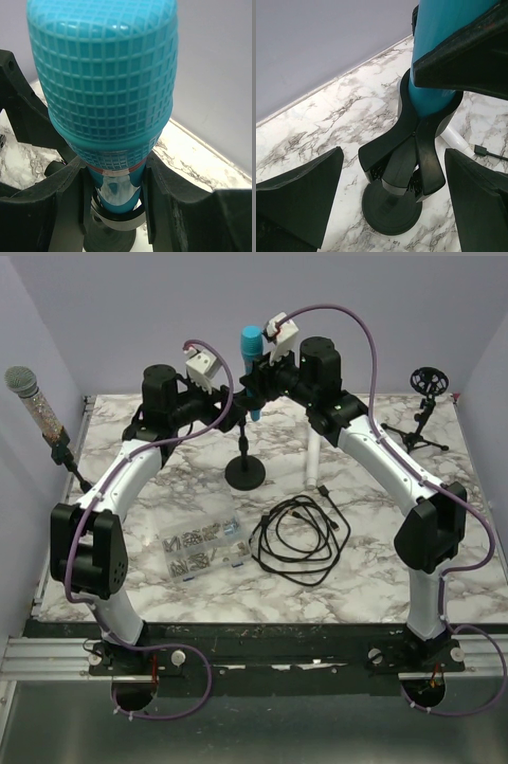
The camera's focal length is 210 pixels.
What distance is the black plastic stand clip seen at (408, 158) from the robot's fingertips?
0.03 m
